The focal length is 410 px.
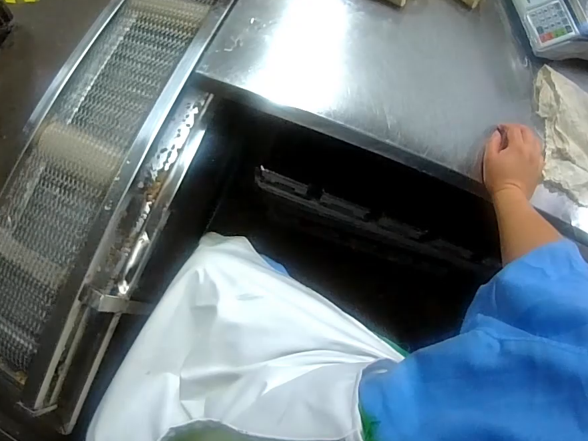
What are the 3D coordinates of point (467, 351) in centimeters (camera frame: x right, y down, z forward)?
(12.0, 9.2, 25.5)

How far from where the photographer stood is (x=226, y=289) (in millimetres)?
589

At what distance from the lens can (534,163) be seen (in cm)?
51.4

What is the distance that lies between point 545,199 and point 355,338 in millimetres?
359

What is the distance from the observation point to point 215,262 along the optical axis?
0.63m

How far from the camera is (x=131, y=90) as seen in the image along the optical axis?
1.799ft

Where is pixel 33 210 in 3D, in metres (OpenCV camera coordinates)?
(-0.362, -0.006, 0.491)

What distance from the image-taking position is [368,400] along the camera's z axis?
289 mm

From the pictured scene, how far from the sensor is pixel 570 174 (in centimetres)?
55.9

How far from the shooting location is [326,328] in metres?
0.53

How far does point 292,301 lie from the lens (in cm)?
56.7

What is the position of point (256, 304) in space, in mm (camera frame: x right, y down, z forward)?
(-51, 118, 565)

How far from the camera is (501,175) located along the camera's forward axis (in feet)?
1.67
